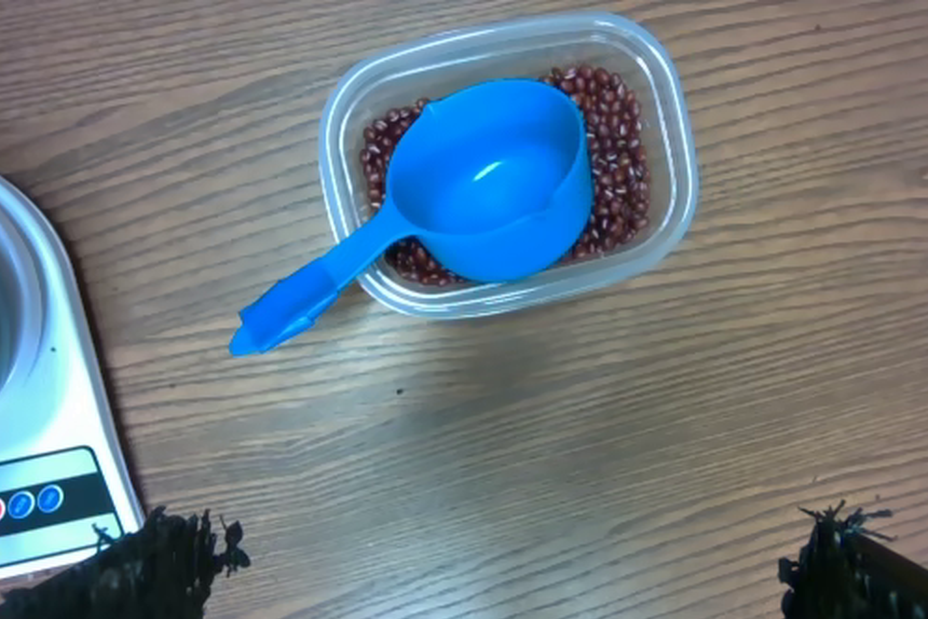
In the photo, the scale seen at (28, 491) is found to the left of the gripper.
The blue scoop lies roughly 23.3cm from the fingertips.
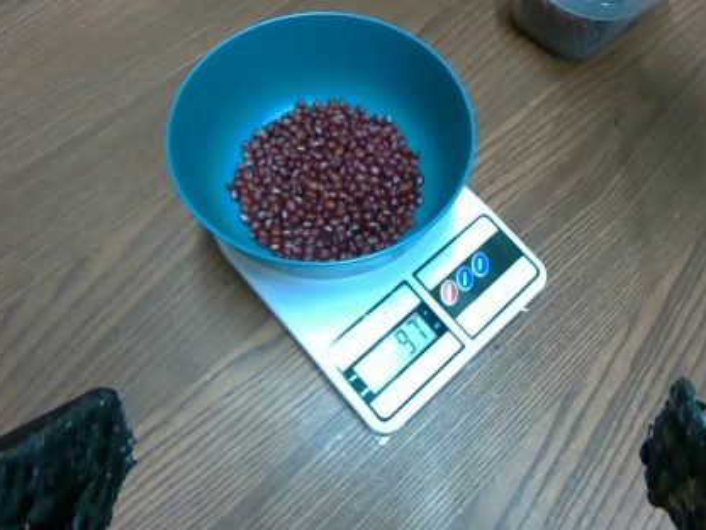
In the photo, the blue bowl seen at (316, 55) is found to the left of the gripper.
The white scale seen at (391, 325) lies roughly 24.4cm from the fingertips.
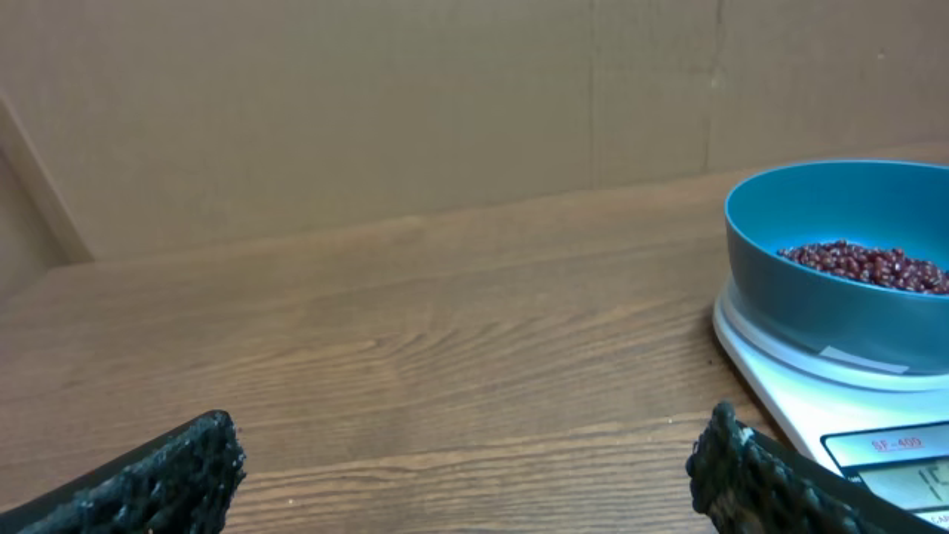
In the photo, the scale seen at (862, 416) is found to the right of the gripper.
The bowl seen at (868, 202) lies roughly 37.3cm from the fingertips.
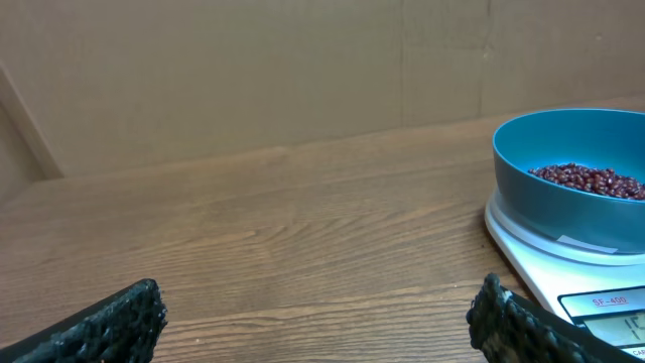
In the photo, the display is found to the right of the gripper.
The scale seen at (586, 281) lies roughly 26.4cm from the fingertips.
